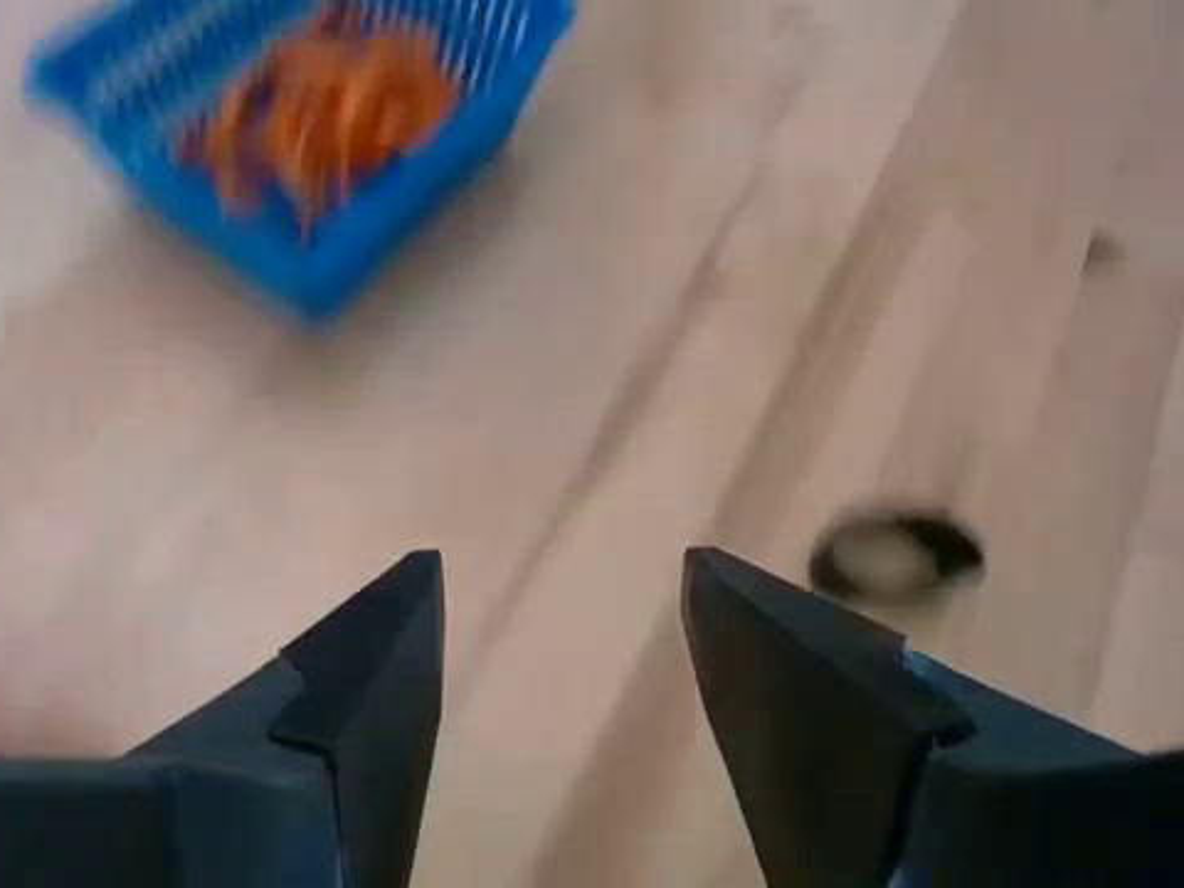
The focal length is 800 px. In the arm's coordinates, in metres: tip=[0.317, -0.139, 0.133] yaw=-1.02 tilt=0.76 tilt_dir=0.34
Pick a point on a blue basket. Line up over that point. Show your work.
Blue basket: pixel (136, 70)
Where the gripper would land: (430, 694)
Gap right in the picture ~ -0.107 m
Gap up in the picture ~ 0.196 m
Picture right, in the arm's axes = (cos(yaw), sin(yaw)) = (cos(-1.02), sin(-1.02)) = (0.523, -0.852)
Picture up, in the arm's axes = (-sin(yaw), cos(yaw)) = (0.852, 0.523)
Move = gap right * picture right + gap up * picture up = -0.107 * (0.523, -0.852) + 0.196 * (0.852, 0.523) = (0.111, 0.194) m
New position = tip + move = (0.317, -0.139) + (0.111, 0.194) = (0.428, 0.055) m
Distance to move = sqrt(0.111**2 + 0.194**2) = 0.224 m
Lined up before moving (within 0.02 m)? 0.224 >= 0.02, so no
